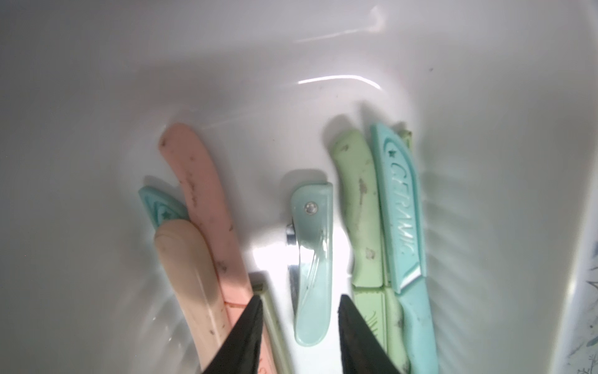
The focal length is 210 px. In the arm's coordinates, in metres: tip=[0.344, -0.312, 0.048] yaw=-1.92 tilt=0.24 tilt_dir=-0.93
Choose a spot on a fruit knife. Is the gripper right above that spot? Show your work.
Fruit knife: at (312, 246)
Spot straight below the gripper: (293, 268)
Offset right in the picture ~ 0.010 m
Offset up in the picture ~ 0.013 m
Picture right, in the arm's axes = (cos(yaw), sin(yaw)) = (cos(-1.92), sin(-1.92)) = (-0.342, -0.940)
Picture up, in the arm's axes = (-sin(yaw), cos(yaw)) = (0.940, -0.342)
Move = offset right * picture right + offset up * picture up = 0.010 * (-0.342, -0.940) + 0.013 * (0.940, -0.342) = (0.009, -0.014) m
Goal = tip + move = (0.344, -0.312) + (0.009, -0.014) = (0.353, -0.326) m
Length of the move = sqrt(0.009**2 + (-0.014)**2) = 0.017 m
Lined up (within 0.02 m)? 0.017 < 0.02, so yes
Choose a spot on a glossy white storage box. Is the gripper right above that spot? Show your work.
Glossy white storage box: at (129, 80)
Spot straight below the gripper: (293, 268)
Offset right in the picture ~ -0.069 m
Offset up in the picture ~ 0.092 m
Picture right, in the arm's axes = (cos(yaw), sin(yaw)) = (cos(-1.92), sin(-1.92)) = (-0.342, -0.940)
Picture up, in the arm's axes = (-sin(yaw), cos(yaw)) = (0.940, -0.342)
Move = offset right * picture right + offset up * picture up = -0.069 * (-0.342, -0.940) + 0.092 * (0.940, -0.342) = (0.110, 0.033) m
Goal = tip + move = (0.344, -0.312) + (0.110, 0.033) = (0.454, -0.279) m
Length of the move = sqrt(0.110**2 + 0.033**2) = 0.115 m
Lined up (within 0.02 m)? 0.115 >= 0.02, so no
